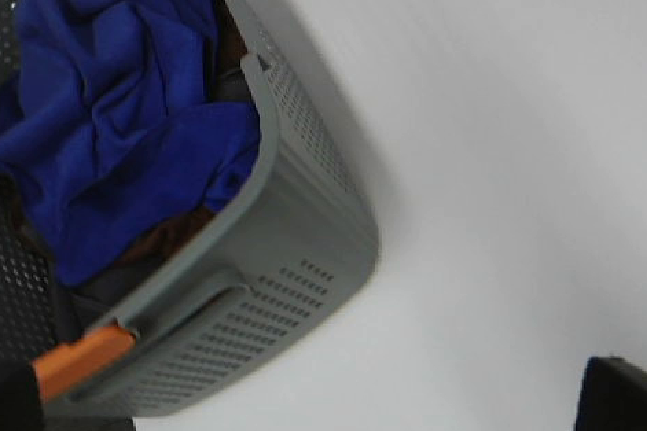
In the picture, is moving to the blue towel at x=106, y=131 from the centre a move towards or away from the right edge? Answer: Away from
From which side should air be blown at the blue towel at x=106, y=131 to move it away from the photo's middle, right or left? Answer: Right
